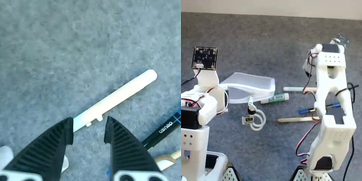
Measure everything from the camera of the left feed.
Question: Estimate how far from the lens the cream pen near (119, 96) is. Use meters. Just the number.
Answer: 0.16

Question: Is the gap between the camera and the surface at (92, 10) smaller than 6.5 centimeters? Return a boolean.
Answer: False

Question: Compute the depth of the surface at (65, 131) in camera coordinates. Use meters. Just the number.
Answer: 0.12

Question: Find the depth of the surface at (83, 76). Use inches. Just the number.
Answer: 7

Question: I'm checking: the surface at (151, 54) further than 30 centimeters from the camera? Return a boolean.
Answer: False

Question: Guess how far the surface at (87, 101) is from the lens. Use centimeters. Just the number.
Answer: 17

